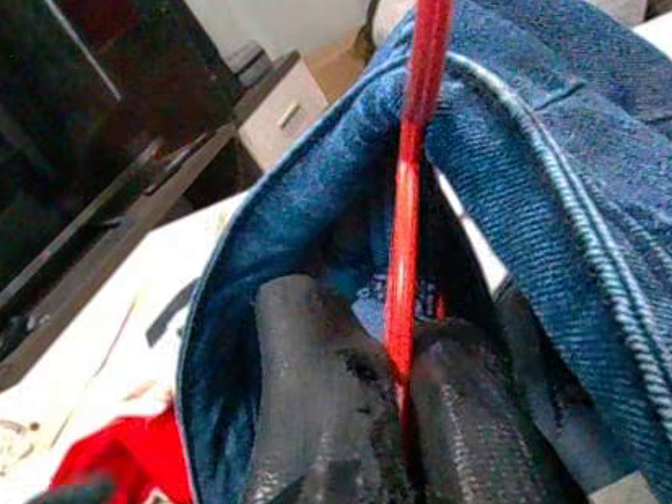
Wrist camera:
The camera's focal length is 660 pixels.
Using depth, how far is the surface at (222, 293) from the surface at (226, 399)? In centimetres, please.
About 2.7 centimetres

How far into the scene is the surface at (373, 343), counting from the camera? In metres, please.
About 0.082 metres

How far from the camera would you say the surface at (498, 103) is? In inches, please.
About 3.6 inches

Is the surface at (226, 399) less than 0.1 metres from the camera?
No

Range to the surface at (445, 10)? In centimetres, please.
About 9.0 centimetres

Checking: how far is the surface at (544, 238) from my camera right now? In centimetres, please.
About 8.3 centimetres

